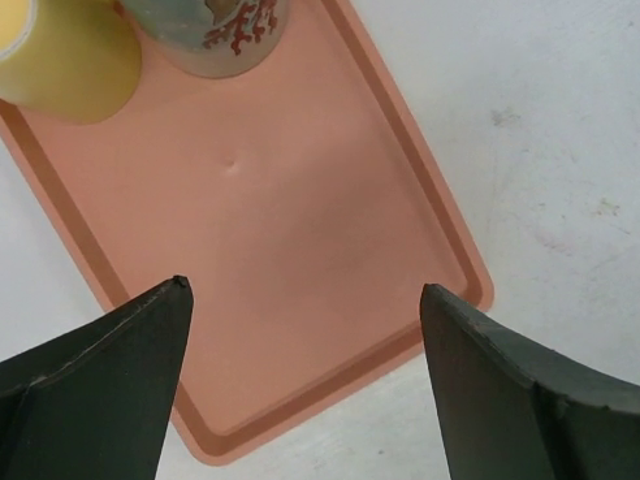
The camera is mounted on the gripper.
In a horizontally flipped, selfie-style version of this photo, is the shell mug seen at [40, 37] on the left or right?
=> Right.
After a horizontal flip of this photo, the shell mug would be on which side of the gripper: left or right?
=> Right.
